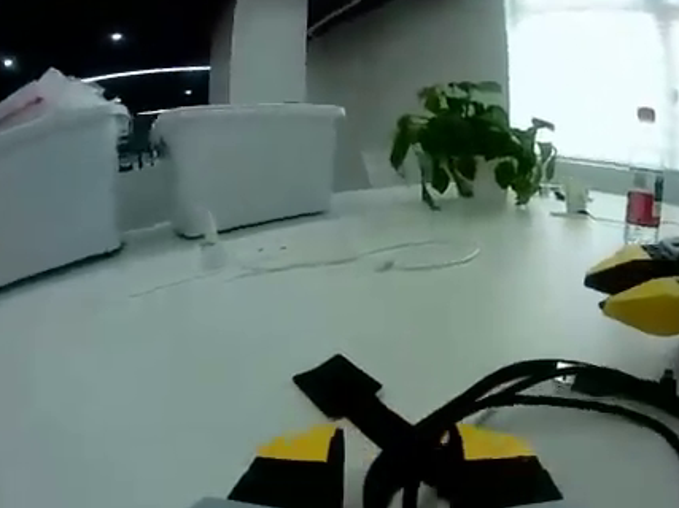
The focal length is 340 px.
I'm trying to figure out if the point at (314,89) or the point at (406,343) is closer to the camera. Which?
The point at (406,343)
From where the camera stands, is the point at (500,61) or the point at (654,416) closer?
The point at (654,416)
For the point at (252,297) and the point at (633,29), whose distance to the camera is larger?
The point at (633,29)
Estimate the camera's range to the point at (290,202). Give it in mm. A rough figure will do.
706 millimeters
